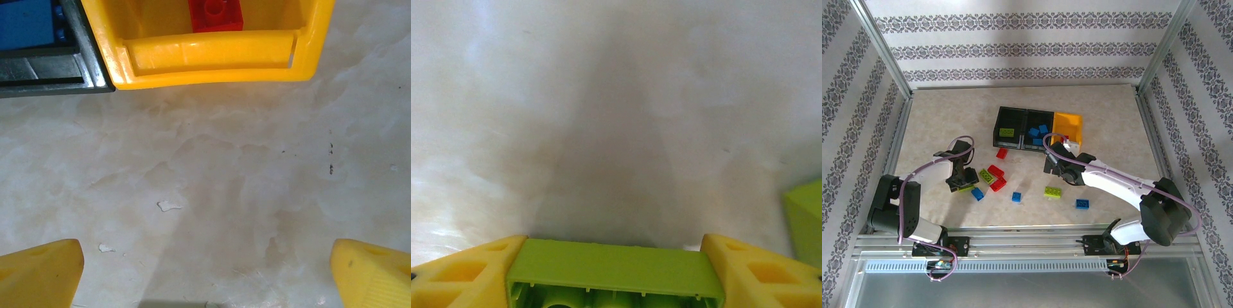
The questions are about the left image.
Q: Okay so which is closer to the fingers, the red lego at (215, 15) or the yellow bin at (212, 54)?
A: Looks like the yellow bin.
